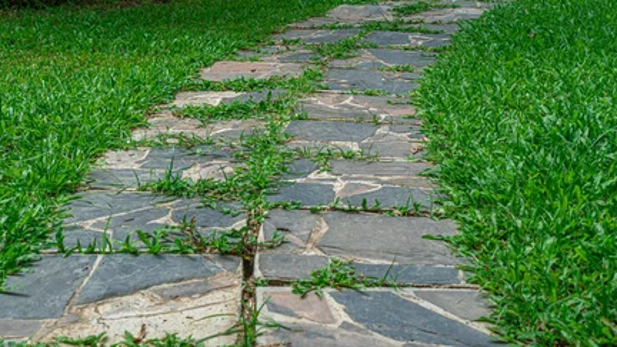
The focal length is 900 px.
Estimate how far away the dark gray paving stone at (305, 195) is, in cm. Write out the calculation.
Endpoints: (268, 196), (335, 197)
True size ≈ 23.1 cm
Size in pixels = √((335 - 268)² + (197 - 196)²) = 67 px
Distance from the camera = focal length · true size / size in pixels = 900 · 23.1 / 67 = 310.3 cm
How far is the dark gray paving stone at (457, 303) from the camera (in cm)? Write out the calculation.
Endpoints: (417, 296), (484, 297)
True size ≈ 17.6 cm
Size in pixels = √((484 - 417)² + (297 - 296)²) = 67 px
Distance from the camera = focal length · true size / size in pixels = 900 · 17.6 / 67 = 236.4 cm
